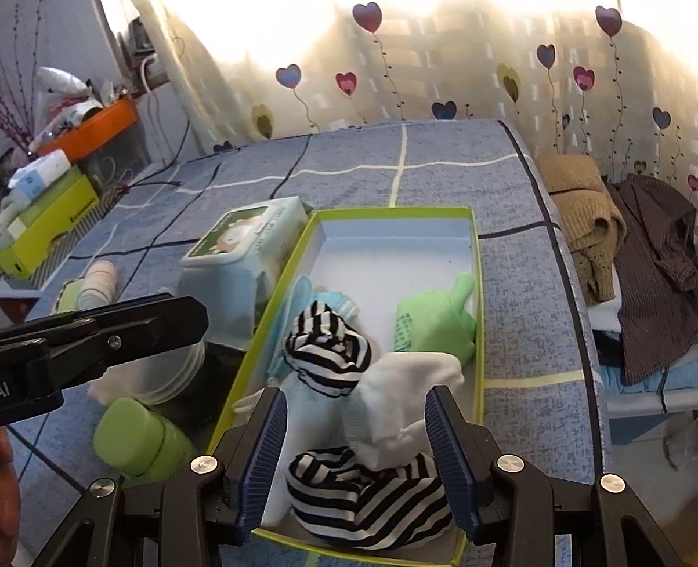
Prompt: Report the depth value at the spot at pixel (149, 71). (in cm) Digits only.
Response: 67.6

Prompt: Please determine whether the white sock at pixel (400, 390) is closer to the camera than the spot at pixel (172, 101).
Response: Yes.

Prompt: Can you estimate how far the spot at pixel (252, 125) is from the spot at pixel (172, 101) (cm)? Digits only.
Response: 28.1

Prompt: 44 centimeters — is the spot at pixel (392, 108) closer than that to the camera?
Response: No.

